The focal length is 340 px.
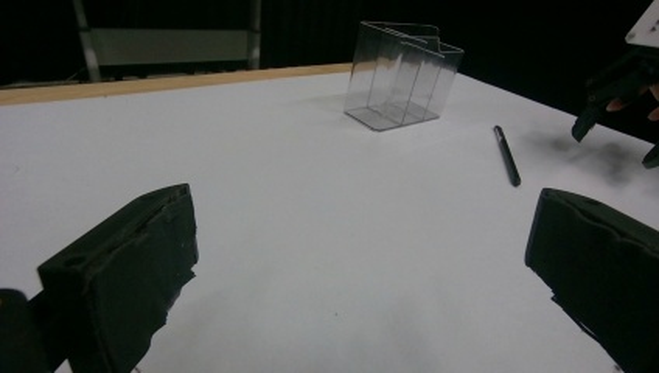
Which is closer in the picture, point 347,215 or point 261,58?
point 347,215

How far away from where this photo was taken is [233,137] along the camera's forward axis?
314 millimetres

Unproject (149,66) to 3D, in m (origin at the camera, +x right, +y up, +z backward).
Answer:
(-0.849, 0.572, -1.585)

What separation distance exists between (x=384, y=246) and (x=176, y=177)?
0.16 metres

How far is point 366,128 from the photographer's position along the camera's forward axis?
1.245ft

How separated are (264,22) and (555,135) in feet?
5.47

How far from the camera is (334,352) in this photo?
0.16 metres

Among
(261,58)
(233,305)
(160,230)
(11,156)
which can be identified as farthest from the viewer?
(261,58)

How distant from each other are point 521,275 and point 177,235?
0.725 ft

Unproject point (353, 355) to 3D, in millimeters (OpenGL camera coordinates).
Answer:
(11, -79, -159)

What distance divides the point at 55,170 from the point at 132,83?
24.0 cm

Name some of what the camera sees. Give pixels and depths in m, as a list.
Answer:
- sheet [400, 73]: 0.348 m

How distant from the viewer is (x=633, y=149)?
0.46 m

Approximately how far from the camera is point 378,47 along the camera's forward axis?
347mm

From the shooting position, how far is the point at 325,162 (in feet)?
0.99

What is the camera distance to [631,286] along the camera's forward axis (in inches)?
2.45

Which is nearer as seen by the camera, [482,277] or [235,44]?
[482,277]

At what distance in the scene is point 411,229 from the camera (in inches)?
9.62
